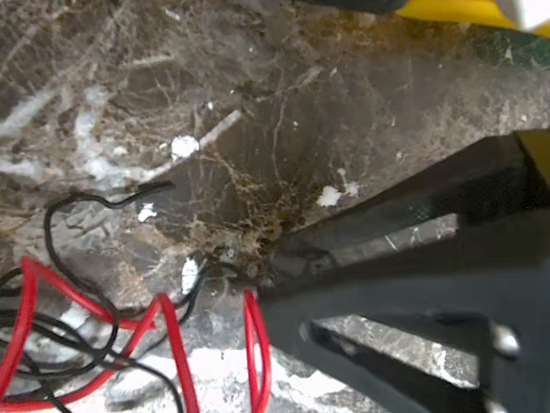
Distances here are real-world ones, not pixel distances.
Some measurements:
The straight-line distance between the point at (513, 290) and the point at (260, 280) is 8.1 cm.
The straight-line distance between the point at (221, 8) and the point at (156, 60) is 2.9 cm.
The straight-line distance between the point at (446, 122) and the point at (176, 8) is 13.5 cm.
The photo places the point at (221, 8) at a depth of 15.2 cm.
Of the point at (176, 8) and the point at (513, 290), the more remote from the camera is the point at (176, 8).
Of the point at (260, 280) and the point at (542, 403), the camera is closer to the point at (542, 403).
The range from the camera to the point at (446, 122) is 22.5 cm.
